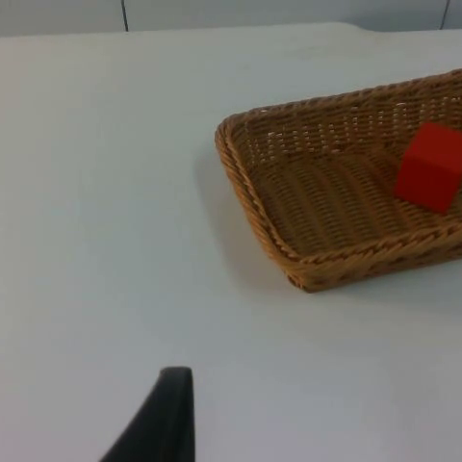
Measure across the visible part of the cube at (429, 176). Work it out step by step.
Actual size ≈ 7.0 cm
Edge pixels: (417, 204), (450, 128)
Size in pixels = √((450 - 417)² + (204 - 128)²) = 83 px
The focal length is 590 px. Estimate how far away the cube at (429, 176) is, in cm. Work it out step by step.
Distance = focal length × actual size / size in pixels = 590 × 7.0 / 83 = 49.8 cm
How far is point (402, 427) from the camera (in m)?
0.407
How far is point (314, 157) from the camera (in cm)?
57.1
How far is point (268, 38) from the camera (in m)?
0.738
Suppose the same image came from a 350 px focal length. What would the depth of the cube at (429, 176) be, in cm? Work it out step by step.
Distance = focal length × actual size / size in pixels = 350 × 7.0 / 83 = 29.5 cm
